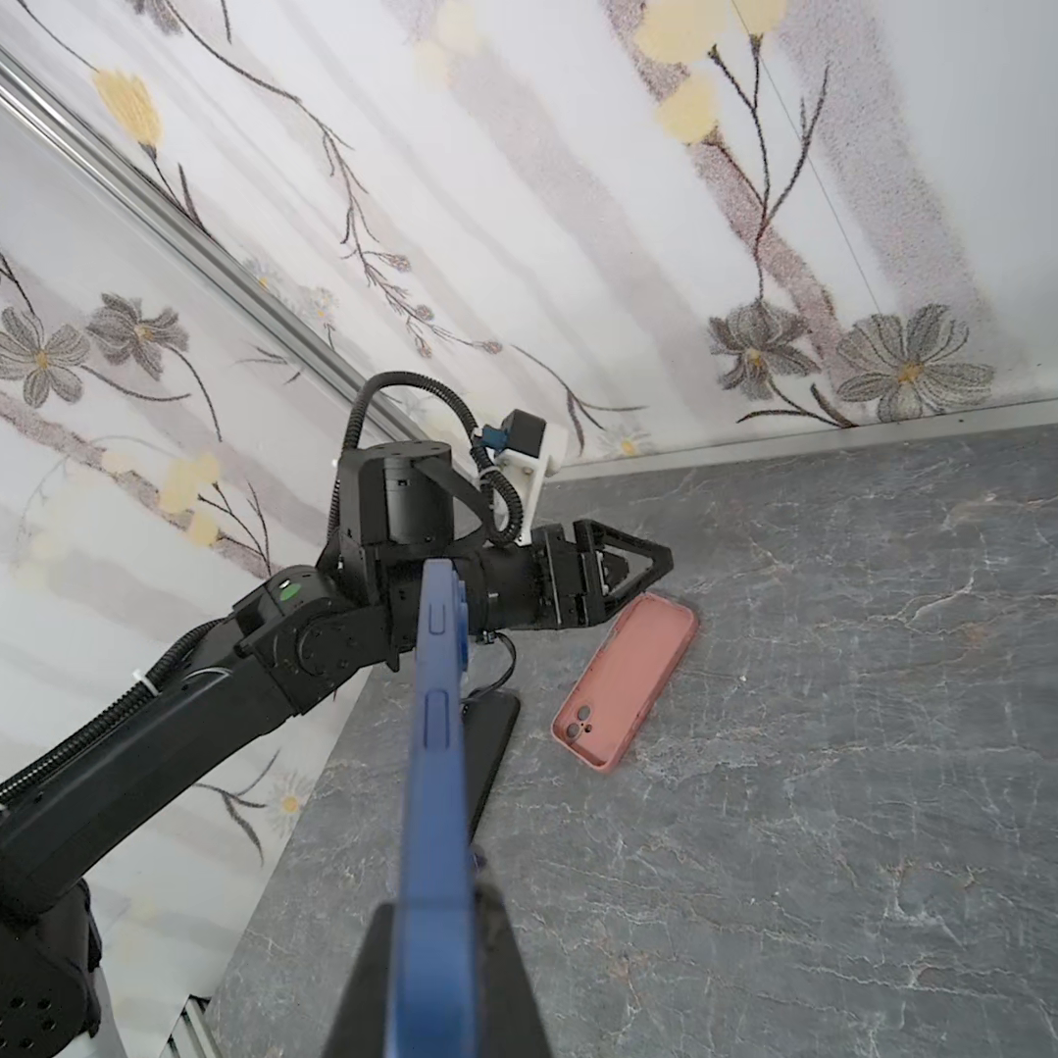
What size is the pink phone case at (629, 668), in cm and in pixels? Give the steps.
Physical size: about 15.1 cm
Opposite edges: (576, 756), (671, 601)
Apparent size = sqrt((671 - 576)^2 + (756 - 601)^2) = 182 px
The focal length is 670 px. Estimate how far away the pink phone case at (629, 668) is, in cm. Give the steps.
Distance = focal length * physical size / apparent size = 670 * 15.1 / 182 = 55.6 cm
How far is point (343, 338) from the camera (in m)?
0.85
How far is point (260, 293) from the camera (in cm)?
82.8
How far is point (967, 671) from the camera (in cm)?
39.9
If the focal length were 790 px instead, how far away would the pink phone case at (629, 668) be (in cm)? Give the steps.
Distance = focal length * physical size / apparent size = 790 * 15.1 / 182 = 65.5 cm
